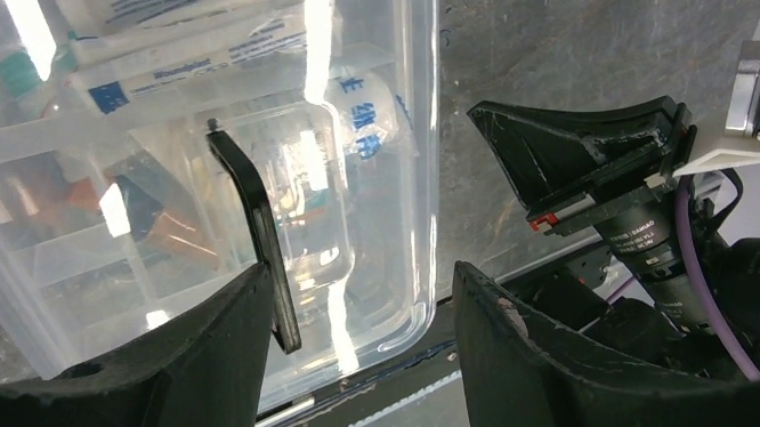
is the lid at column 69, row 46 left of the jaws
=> yes
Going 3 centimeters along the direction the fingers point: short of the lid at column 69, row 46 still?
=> yes
